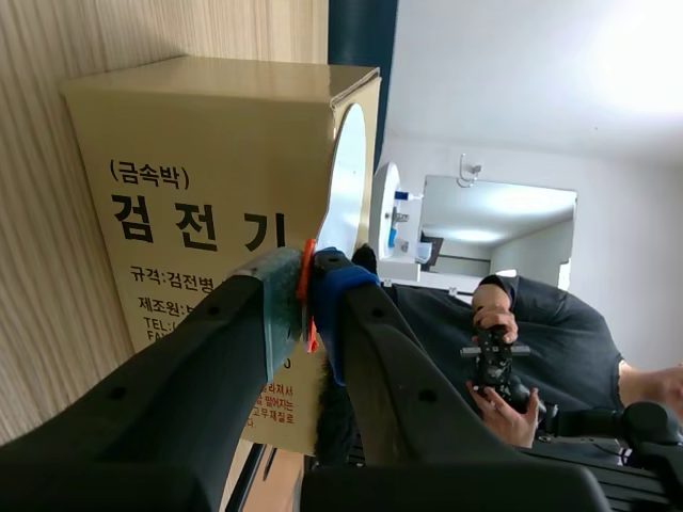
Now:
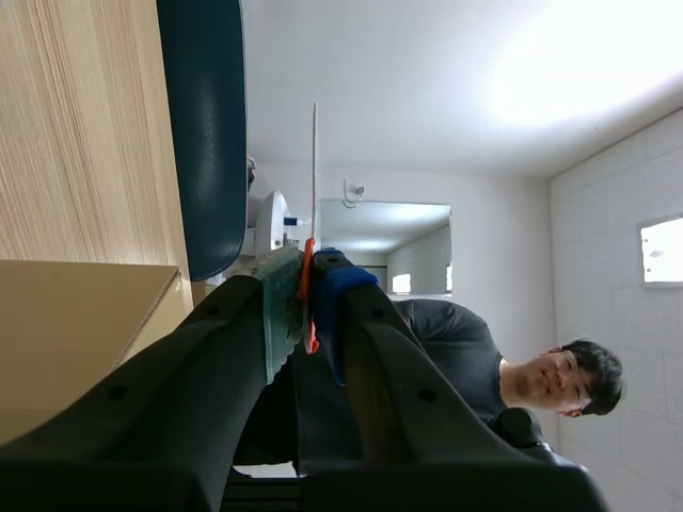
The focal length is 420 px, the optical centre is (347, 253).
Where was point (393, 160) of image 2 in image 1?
[517, 139]
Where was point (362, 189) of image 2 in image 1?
[479, 168]
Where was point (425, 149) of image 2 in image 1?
[555, 128]
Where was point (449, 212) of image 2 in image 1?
[575, 200]
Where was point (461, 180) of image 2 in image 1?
[593, 166]
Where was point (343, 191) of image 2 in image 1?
[458, 168]
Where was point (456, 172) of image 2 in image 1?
[588, 156]
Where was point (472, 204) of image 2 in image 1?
[603, 193]
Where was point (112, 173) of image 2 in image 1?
[285, 46]
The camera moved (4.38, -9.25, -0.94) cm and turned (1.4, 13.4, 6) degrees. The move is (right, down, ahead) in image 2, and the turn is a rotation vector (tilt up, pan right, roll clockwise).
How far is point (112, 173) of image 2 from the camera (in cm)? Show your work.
Same point in image 1: (285, 46)
Lens distortion: small
Without the rotation = (285, 46) rotated by (-1.4, -13.4, -6) degrees = (158, 58)
Shift in y = 58 - 173 = -115 px
Pixels from centre = 58 - 253 = -195 px
Depth = (focal length * move down - pixels from centre * move ahead) / shift = (420 * (-9.25) - (-195) * (-0.94)) / (-115) = (-3885 - 183.3) / (-115) = -4068.3 / (-115) = 35.4 cm
